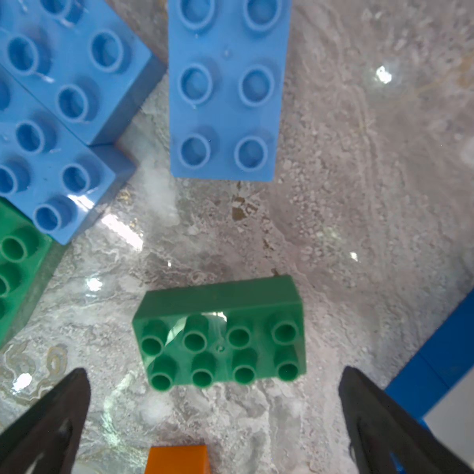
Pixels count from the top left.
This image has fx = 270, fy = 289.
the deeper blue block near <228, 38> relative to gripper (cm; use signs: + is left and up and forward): (-0.4, +9.9, +2.0)
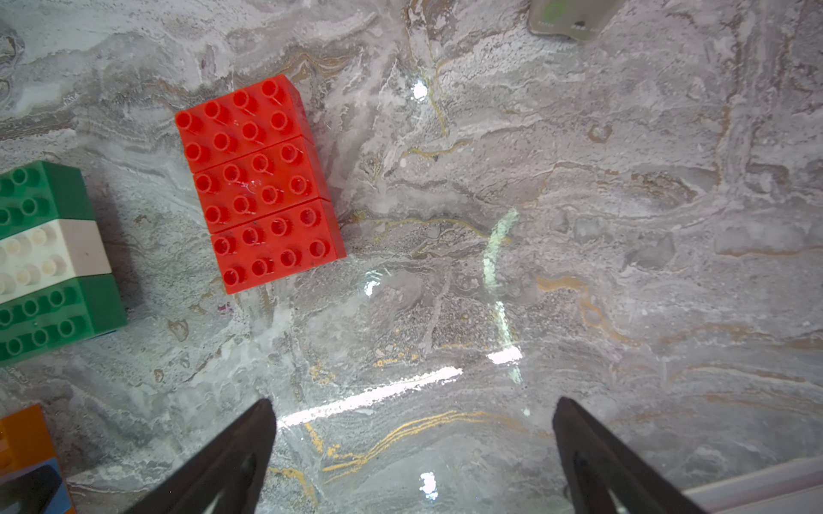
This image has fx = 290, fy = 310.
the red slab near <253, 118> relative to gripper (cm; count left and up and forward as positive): (+8.7, +7.8, +10.5)
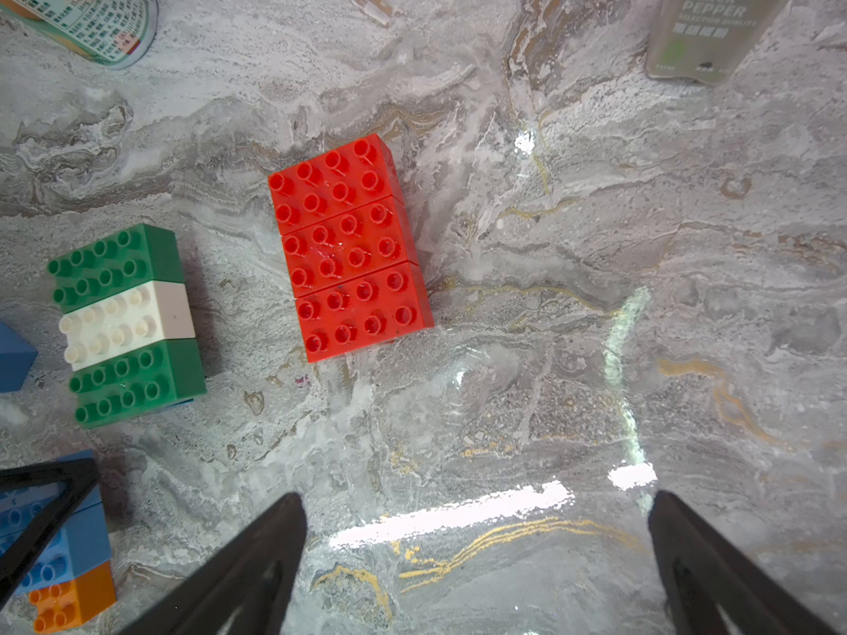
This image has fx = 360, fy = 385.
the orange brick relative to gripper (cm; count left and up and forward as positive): (+22.6, -13.6, +4.5)
